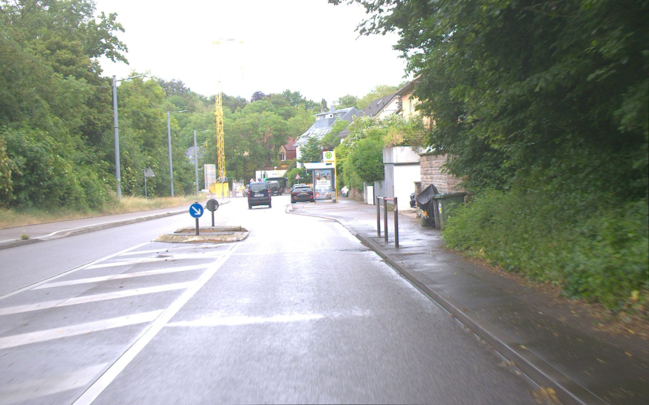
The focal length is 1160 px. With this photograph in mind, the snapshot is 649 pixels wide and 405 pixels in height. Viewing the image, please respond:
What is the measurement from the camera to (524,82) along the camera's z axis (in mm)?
16448

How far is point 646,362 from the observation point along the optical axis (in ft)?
28.9

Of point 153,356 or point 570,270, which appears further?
point 570,270

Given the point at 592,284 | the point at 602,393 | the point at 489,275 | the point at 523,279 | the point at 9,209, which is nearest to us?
the point at 602,393

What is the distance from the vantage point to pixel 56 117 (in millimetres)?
63988

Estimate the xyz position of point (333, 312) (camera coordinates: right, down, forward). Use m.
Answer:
(0.14, 1.35, 13.85)

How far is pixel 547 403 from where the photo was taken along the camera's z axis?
811 centimetres

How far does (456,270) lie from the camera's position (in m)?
18.0

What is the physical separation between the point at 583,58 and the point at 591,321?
4195 millimetres

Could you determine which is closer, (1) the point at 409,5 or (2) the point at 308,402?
(2) the point at 308,402

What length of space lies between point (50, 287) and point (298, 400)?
9.80m

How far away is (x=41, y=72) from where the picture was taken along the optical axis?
61191 millimetres

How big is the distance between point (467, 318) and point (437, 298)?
8.57ft

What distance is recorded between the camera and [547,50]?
1612 centimetres

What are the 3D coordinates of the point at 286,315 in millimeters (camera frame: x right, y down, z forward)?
(-426, 1364, 13586)

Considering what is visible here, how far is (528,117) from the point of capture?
69.2 ft

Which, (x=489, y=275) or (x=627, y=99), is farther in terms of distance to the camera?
(x=489, y=275)

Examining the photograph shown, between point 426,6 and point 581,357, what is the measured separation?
7.36 m

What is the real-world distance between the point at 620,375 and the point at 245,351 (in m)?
3.49

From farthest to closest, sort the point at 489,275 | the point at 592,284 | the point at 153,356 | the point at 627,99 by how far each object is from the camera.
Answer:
the point at 489,275
the point at 627,99
the point at 592,284
the point at 153,356

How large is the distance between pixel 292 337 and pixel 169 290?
17.1 ft

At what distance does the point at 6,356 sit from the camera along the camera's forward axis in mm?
10111

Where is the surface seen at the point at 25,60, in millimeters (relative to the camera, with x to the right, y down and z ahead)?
(-15383, -7127, 60122)
